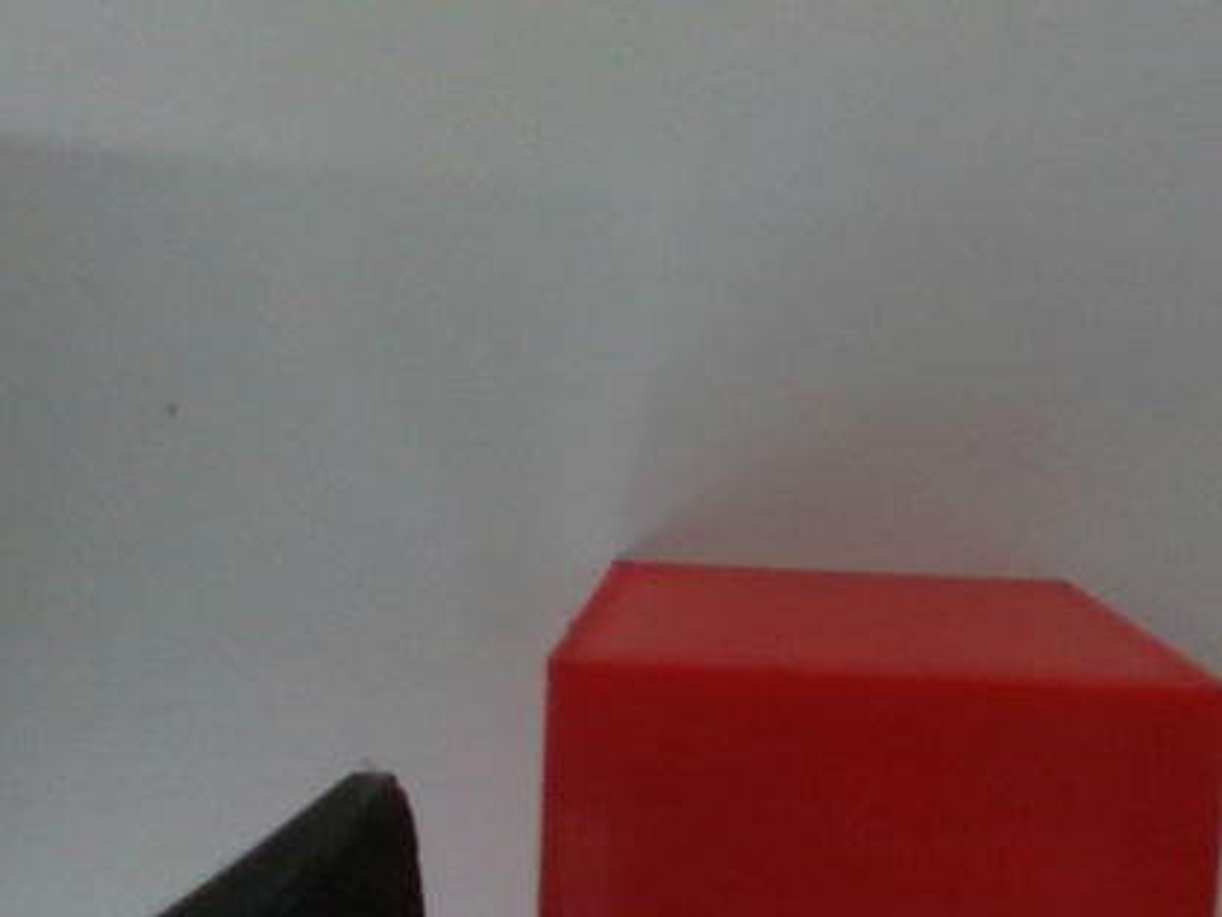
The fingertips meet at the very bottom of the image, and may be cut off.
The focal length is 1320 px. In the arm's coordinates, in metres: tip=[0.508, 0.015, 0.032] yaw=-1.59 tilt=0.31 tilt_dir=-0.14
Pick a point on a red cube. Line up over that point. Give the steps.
Red cube: at (876, 809)
Going straight down, the gripper lands at: (814, 894)
Gap right in the picture ≈ 0.002 m
Gap up in the picture ≈ 0.014 m
Picture right, in the arm's axes = (cos(yaw), sin(yaw)) = (cos(-1.59), sin(-1.59)) = (-0.019, -1.000)
Picture up, in the arm's axes = (-sin(yaw), cos(yaw)) = (1.000, -0.019)
Move = gap right × picture right + gap up × picture up = 0.002 × (-0.019, -1.000) + 0.014 × (1.000, -0.019) = (0.014, -0.002) m
Target = tip + move = (0.508, 0.015) + (0.014, -0.002) = (0.522, 0.013) m
Distance to move = √(0.014² + (-0.002)²) = 0.014 m
Lined up to begin with (within 0.02 m)? 0.014 < 0.02, so yes
